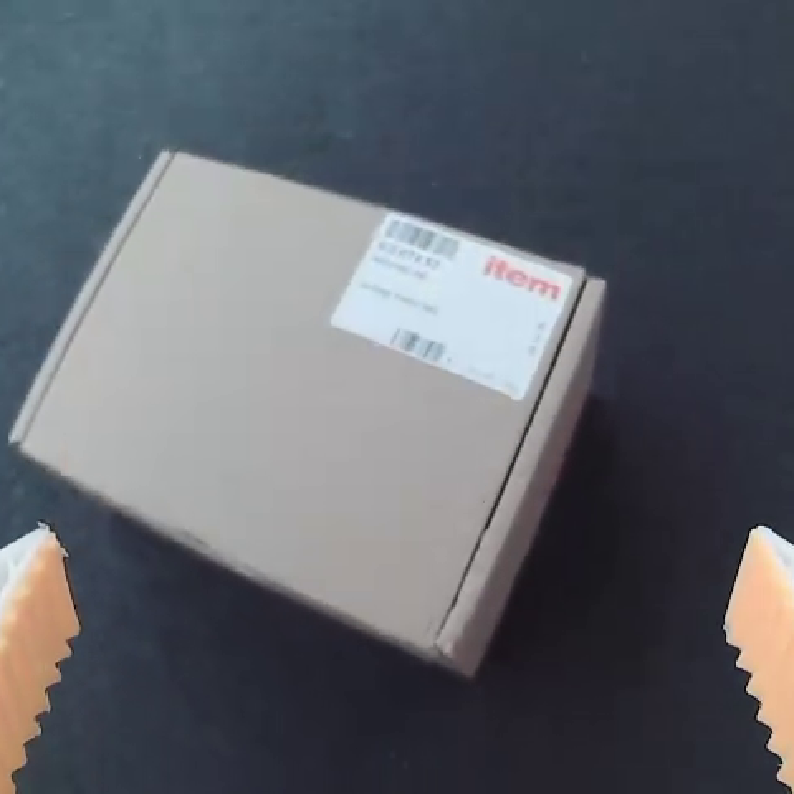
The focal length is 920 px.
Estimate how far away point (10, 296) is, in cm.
43.5
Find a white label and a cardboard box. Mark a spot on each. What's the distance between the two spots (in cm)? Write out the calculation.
White label: pixel (455, 308), depth ≈ 28.9 cm
Cardboard box: pixel (263, 432), depth ≈ 28.7 cm
Gap across the image ≈ 7.2 cm
Depth gap = 28.9 - 28.7 = 0.2 cm
Distance = √(gap across the image² + depth gap²) = √(7.2² + 0.2²) = 7.2 cm
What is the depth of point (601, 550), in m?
0.347
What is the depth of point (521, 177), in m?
0.408
